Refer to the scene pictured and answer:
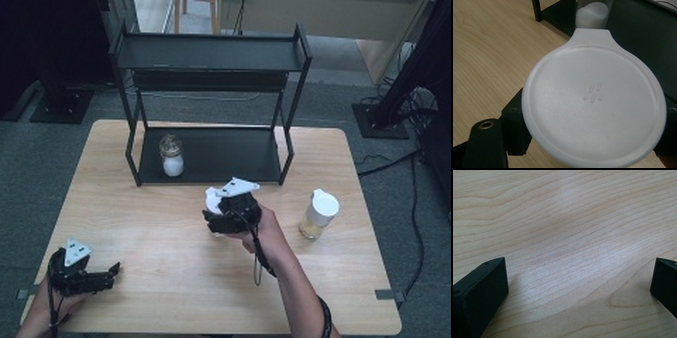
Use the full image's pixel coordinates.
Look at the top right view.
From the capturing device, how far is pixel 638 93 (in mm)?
71

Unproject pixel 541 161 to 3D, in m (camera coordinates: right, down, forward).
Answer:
(-0.027, 0.090, 0.176)

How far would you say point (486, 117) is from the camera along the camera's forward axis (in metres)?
0.204

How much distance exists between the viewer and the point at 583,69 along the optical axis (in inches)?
3.05

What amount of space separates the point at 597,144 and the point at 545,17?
0.280m

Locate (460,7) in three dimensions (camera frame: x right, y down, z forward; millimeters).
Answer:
(-220, -161, 328)

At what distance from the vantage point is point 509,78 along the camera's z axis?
236 millimetres

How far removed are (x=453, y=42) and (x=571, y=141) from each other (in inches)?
12.03

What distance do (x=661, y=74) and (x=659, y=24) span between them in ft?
0.406

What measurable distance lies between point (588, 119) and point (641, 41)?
0.822 ft

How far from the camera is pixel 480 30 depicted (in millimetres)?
291

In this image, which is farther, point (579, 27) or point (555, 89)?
point (579, 27)

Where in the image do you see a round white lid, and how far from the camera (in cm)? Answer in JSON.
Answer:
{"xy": [594, 97], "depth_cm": 7.1}

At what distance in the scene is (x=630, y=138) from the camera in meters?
0.062

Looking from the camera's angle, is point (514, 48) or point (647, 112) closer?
point (647, 112)

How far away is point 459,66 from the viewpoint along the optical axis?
248 millimetres

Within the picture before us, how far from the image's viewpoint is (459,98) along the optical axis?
21.8cm

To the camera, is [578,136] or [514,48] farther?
[514,48]
